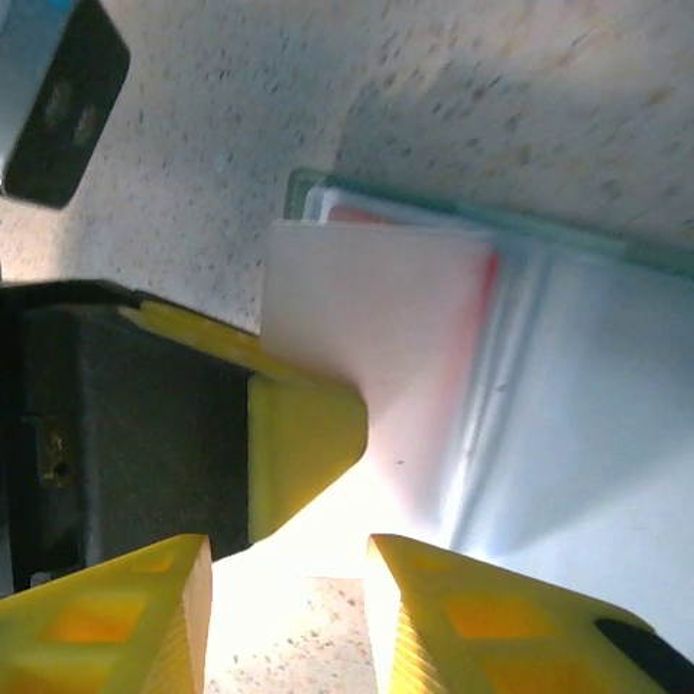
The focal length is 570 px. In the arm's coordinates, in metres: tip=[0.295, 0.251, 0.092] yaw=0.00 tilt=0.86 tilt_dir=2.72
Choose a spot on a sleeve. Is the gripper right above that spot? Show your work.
Sleeve: pixel (567, 391)
Spot straight below the gripper: (498, 458)
Error right in the image ≈ 0.016 m
Error up in the image ≈ 0.019 m
Image right, in the arm's axes = (cos(yaw), sin(yaw)) = (cos(0.00), sin(0.00)) = (1.000, 0.000)
Image up, in the arm's axes = (-sin(yaw), cos(yaw)) = (0.000, 1.000)
Move = error right × image right + error up × image up = 0.016 × (1.000, 0.000) + 0.019 × (0.000, 1.000) = (0.016, 0.019) m
Target = tip + move = (0.295, 0.251) + (0.016, 0.019) = (0.311, 0.270) m
Length of the move = √(0.016² + 0.019²) = 0.025 m
Lined up (within 0.02 m)? 0.025 ≥ 0.02, so no
